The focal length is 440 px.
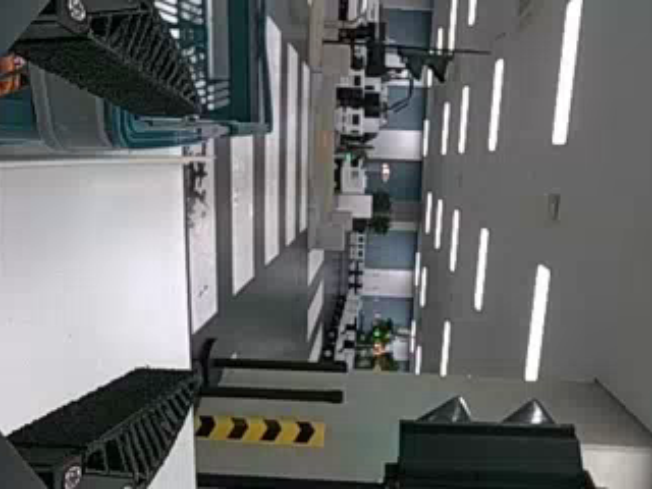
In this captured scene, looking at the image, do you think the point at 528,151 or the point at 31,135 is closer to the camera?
the point at 31,135

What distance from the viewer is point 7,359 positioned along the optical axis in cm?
37.2

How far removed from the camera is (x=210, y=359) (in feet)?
9.41

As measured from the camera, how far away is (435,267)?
8.93 meters

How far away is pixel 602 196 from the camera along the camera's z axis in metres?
3.08

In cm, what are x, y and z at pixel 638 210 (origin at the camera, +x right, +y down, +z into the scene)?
(198.6, -21.4, 262.2)

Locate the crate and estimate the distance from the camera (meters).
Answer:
[84, 117], 0.220 meters

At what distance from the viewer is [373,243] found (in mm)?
10203

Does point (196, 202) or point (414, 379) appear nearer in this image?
point (196, 202)

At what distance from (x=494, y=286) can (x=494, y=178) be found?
152.7cm

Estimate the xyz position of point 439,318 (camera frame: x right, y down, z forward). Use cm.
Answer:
(238.5, 156.1, 910.0)

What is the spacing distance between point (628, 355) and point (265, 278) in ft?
9.93

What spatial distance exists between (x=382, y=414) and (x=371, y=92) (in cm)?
749.4

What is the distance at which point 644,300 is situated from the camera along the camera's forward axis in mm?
2516

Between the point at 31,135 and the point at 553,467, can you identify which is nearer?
the point at 31,135

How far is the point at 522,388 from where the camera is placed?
2947 mm

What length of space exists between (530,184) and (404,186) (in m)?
5.55

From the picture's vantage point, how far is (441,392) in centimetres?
291.8
